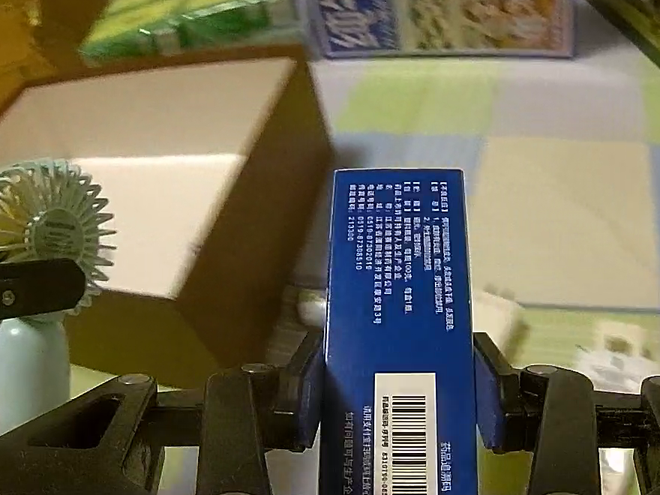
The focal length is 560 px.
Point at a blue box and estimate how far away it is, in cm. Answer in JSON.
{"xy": [397, 427], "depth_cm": 11.9}
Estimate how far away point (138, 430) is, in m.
0.073
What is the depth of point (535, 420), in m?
0.095
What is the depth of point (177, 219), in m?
0.482
